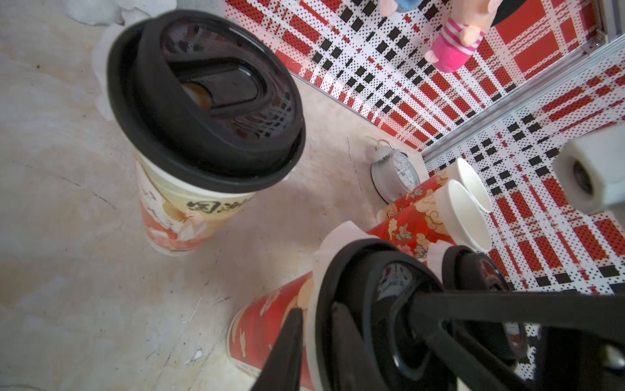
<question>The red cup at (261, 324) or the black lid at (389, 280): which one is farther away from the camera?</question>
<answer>For the red cup at (261, 324) versus the black lid at (389, 280), the deeper object is the red cup.</answer>
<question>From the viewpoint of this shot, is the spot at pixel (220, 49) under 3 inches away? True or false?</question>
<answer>false</answer>
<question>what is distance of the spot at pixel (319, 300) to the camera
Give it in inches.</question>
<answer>The estimated depth of the spot at pixel (319, 300) from the camera is 3.8 inches.</answer>
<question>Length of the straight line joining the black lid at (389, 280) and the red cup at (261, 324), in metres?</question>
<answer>The distance separating the black lid at (389, 280) and the red cup at (261, 324) is roughly 0.100 metres.</answer>
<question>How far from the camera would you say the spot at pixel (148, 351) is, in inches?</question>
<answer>The range from the camera to the spot at pixel (148, 351) is 7.0 inches.</answer>
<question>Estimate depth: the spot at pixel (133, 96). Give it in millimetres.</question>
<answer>The estimated depth of the spot at pixel (133, 96) from the camera is 78 millimetres.</answer>
